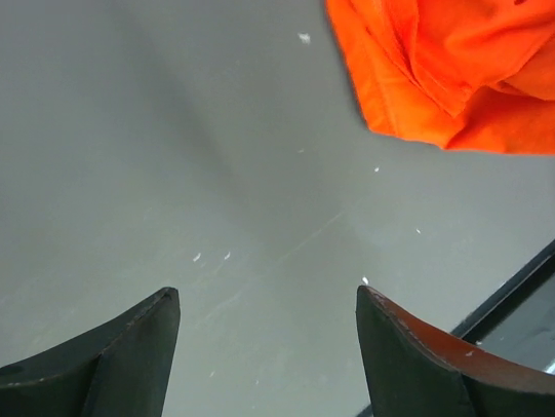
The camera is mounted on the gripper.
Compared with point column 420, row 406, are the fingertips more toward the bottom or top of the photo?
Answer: The fingertips are closer to the top edge than point column 420, row 406.
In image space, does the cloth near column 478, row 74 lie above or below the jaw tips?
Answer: In the image, the cloth near column 478, row 74 is above the jaw tips.
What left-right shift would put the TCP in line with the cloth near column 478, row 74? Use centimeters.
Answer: Best guess: 13.0 cm right.
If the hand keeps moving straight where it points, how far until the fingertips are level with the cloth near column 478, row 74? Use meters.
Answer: 0.158 m forward.
